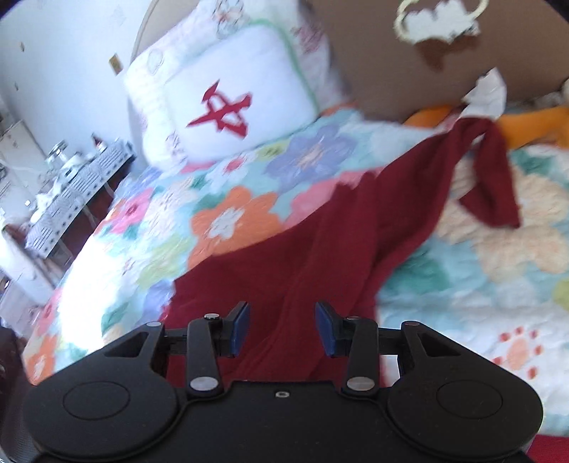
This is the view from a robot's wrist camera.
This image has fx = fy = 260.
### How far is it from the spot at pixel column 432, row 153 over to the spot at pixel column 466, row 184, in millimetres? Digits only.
52

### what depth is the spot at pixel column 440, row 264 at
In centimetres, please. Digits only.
20.6

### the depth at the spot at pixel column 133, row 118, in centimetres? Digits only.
84.1

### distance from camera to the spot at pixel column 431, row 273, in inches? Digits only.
8.1

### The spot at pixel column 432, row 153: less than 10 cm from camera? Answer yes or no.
No.

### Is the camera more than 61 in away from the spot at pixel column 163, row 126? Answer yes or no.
No.

